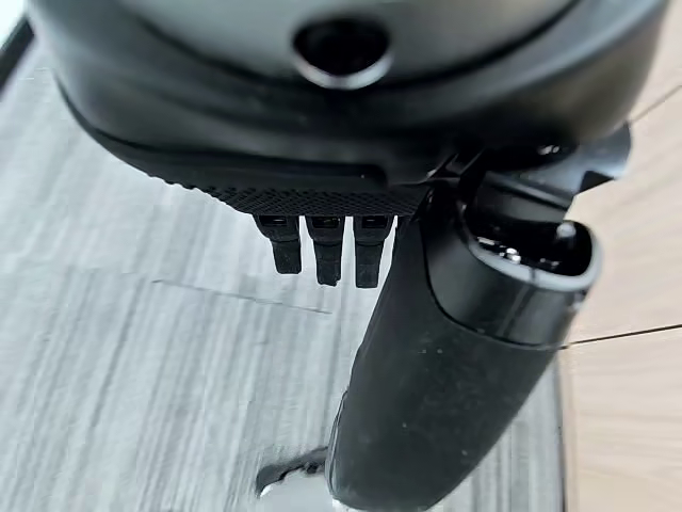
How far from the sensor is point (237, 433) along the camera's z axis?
1.691ft

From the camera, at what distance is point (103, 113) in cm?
5.3

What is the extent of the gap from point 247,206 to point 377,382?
0.183 ft

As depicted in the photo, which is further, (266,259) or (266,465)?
(266,259)

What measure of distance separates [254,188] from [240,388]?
0.539 metres

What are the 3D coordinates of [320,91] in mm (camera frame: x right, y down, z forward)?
(-5, -25, 46)

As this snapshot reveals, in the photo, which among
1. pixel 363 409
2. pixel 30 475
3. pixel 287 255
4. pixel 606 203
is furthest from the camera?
pixel 606 203

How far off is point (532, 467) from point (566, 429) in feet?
0.371

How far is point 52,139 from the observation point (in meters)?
0.602

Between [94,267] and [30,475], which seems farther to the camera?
[94,267]

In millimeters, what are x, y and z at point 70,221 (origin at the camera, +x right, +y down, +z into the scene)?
(-495, -80, 561)

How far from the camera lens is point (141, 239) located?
0.576 metres

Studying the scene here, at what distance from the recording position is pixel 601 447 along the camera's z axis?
23.46 inches

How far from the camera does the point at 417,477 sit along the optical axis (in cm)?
8.1

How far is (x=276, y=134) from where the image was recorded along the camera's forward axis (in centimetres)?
5.2

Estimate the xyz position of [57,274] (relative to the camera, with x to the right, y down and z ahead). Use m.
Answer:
(-0.492, 0.011, 0.531)

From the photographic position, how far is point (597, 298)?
65.1cm

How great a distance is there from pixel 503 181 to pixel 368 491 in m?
0.084

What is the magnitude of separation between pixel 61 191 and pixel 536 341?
77.4 cm

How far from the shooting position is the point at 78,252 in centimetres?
54.8

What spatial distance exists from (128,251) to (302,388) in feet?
1.261

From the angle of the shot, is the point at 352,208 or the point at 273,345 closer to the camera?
the point at 352,208

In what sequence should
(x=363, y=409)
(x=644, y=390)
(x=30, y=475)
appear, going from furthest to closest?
1. (x=644, y=390)
2. (x=30, y=475)
3. (x=363, y=409)
